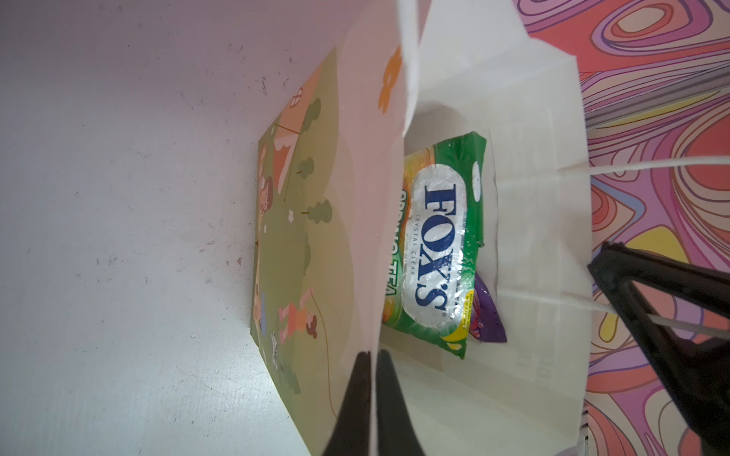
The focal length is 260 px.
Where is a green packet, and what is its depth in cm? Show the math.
Position in the image: (439, 231)
Edges: (423, 339), (454, 138)
Apparent size = sqrt((454 - 423)^2 + (339 - 138)^2) = 203 px
Actual size ≈ 12.3 cm
Depth = focal length * actual size / apparent size = 260 * 12.3 / 203 = 15.8 cm
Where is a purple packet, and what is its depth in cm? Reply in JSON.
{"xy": [485, 328], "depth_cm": 18.7}
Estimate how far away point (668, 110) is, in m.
0.611
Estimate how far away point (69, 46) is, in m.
0.234
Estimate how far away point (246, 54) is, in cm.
30.6
